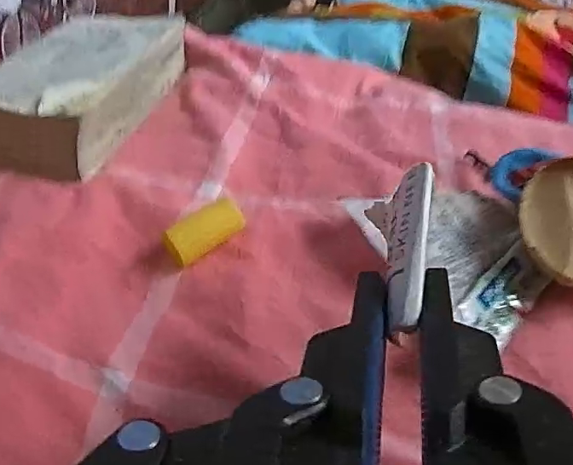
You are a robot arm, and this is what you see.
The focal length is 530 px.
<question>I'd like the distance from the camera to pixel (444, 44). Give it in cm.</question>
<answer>48.5</answer>
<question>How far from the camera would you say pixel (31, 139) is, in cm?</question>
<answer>21.9</answer>
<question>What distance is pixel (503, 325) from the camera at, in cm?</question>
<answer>16.0</answer>
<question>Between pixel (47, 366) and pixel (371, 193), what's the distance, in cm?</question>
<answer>14.6</answer>
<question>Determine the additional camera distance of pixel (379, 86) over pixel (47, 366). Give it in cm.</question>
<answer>14.5</answer>
